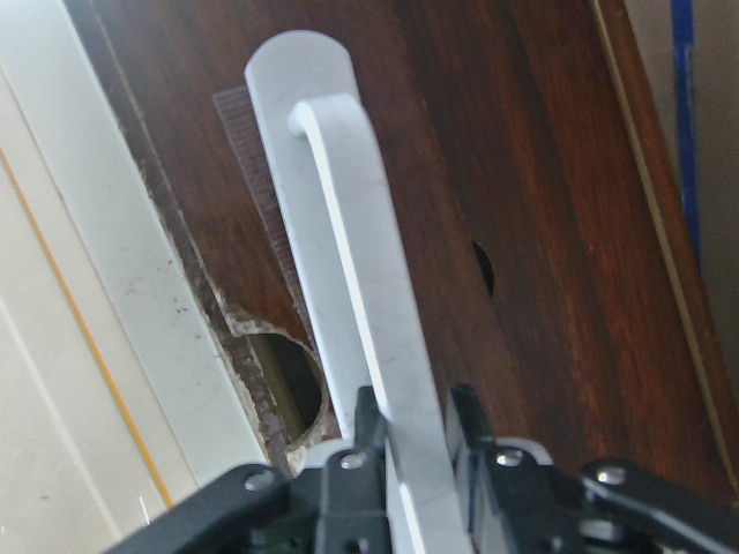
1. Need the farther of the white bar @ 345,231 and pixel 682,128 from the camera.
It's pixel 682,128.
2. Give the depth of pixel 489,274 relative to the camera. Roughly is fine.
Close to 22cm.
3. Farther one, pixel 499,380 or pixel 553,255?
Pixel 553,255 lies farther out.
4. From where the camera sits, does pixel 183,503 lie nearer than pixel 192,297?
Yes.
